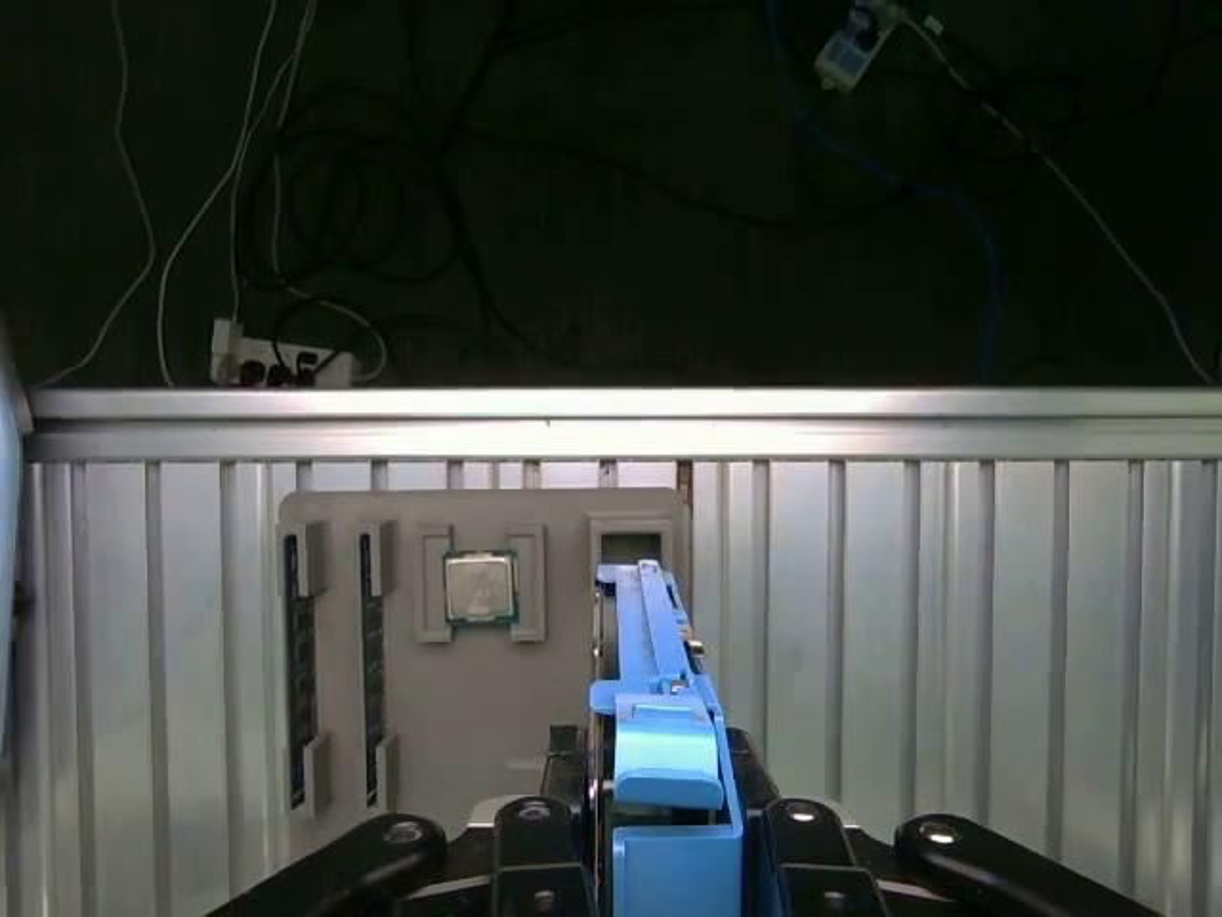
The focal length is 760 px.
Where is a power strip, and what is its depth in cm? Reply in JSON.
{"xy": [277, 356], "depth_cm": 119.9}
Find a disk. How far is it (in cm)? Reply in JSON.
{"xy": [653, 669], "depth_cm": 16.2}
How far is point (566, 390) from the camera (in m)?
0.40
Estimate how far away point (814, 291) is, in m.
1.23
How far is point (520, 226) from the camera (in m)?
1.22
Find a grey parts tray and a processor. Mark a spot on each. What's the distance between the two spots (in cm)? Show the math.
Grey parts tray: pixel (346, 545), depth: about 38.6 cm
Processor: pixel (480, 591), depth: about 37.7 cm
Gap in the image plane: about 7.3 cm
Depth gap = 38.6 - 37.7 = 0.9 cm
Straight-line distance = sqrt(gap in the image plane^2 + depth gap^2) = sqrt(7.3^2 + 0.9^2) = 7.4 cm
